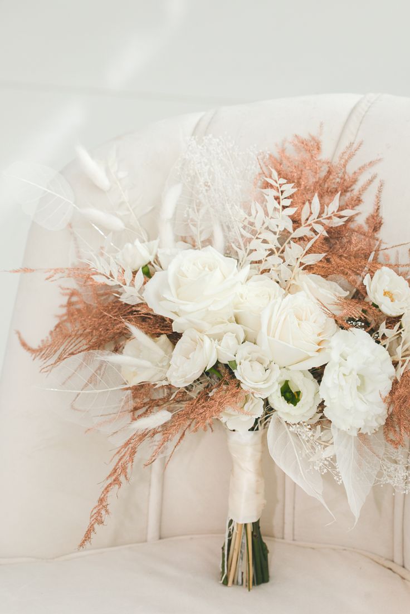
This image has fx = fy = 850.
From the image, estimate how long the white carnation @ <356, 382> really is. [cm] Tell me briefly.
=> Estimated 7.7 centimeters.
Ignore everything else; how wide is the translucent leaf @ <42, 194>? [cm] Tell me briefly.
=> Approximately 4.6 centimeters.
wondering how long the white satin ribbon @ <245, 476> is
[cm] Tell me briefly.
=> 7.6 centimeters end to end.
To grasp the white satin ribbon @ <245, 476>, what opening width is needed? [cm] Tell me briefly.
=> About 2.6 centimeters.
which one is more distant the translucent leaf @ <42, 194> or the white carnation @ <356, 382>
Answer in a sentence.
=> That would be the translucent leaf.
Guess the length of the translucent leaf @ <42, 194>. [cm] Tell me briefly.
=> Around 7.2 centimeters, longest side.
